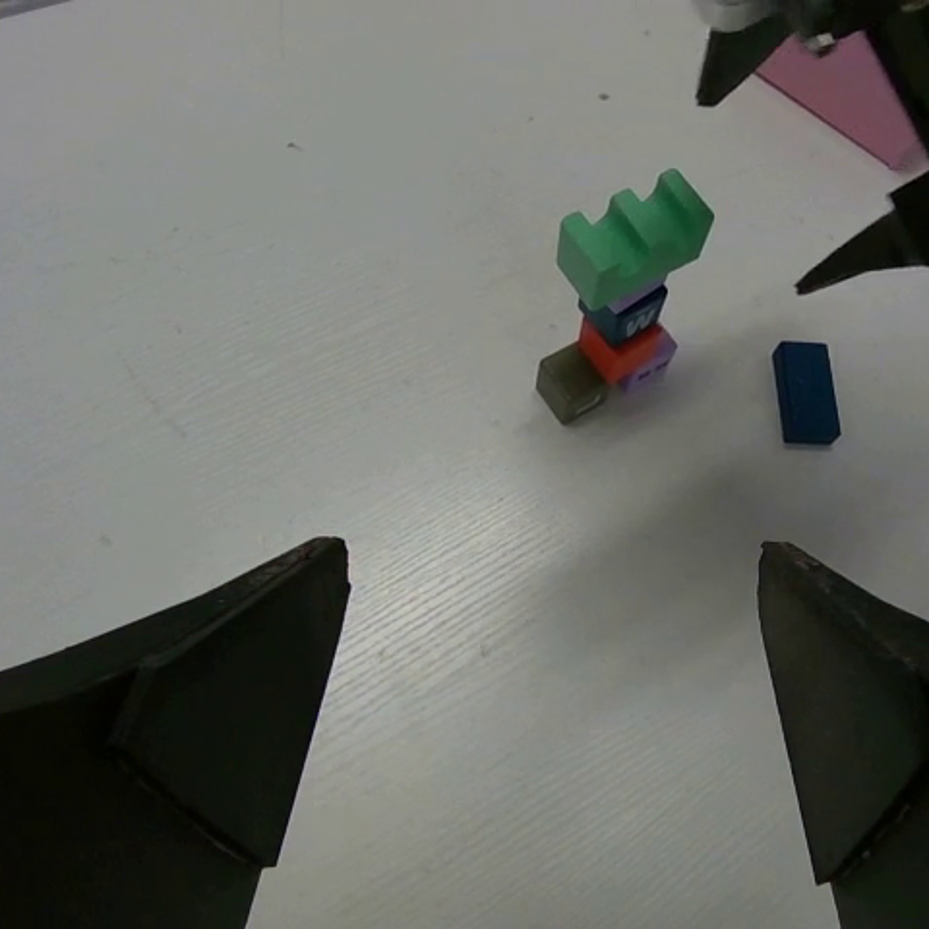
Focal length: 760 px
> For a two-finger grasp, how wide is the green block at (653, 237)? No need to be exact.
about 4 cm
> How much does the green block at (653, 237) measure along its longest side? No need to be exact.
about 7 cm
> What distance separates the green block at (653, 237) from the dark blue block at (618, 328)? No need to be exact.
about 6 cm
